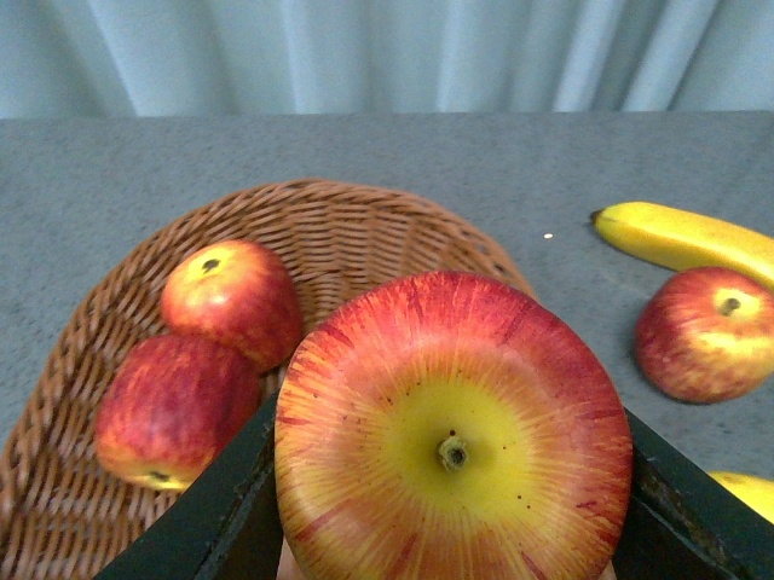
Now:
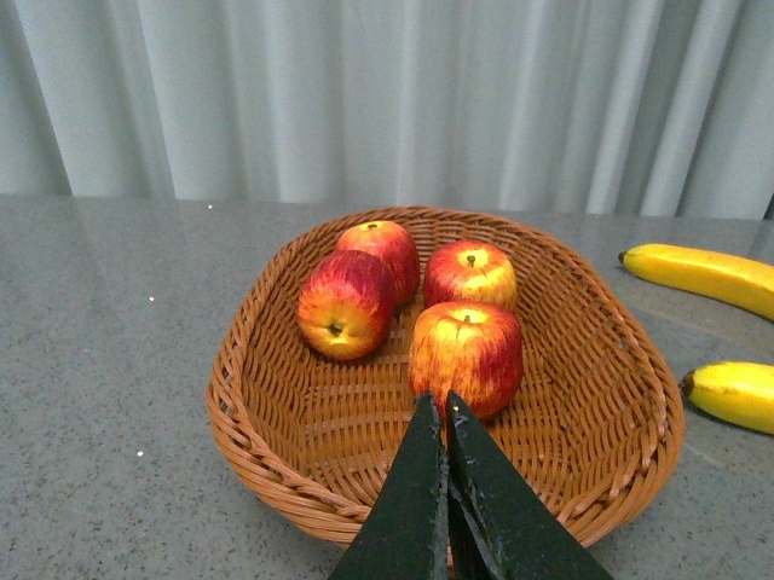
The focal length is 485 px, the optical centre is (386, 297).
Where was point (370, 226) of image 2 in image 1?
[207, 267]
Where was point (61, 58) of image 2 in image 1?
out of view
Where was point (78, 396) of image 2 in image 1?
out of view
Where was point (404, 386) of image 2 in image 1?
hidden
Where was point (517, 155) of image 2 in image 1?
[461, 36]
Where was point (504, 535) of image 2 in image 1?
on the gripper
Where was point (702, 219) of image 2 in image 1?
[702, 114]
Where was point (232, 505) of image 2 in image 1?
out of view
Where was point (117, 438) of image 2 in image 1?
out of view
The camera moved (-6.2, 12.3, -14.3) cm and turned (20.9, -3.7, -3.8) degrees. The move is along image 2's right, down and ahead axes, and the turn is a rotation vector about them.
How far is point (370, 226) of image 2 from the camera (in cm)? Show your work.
In image 1: (207, 267)
Lens distortion: small
With the camera's turn undone = (207, 267) rotated by (-20.9, 3.7, 3.8) degrees = (232, 436)
Disparity in y = 436 - 226 = 210 px
Pixels from centre = 436 - 297 = 139 px
Depth = (focal length * move down - pixels from centre * move ahead) / disparity = (485 * 12.3 - 139 * (-14.3)) / 210 = (5965.5 - (-1987.7)) / 210 = 7953.2 / 210 = 37.9 cm
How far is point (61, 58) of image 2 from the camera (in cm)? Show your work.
In image 1: out of view, so can't triangulate
Depth ~ 58.9 cm
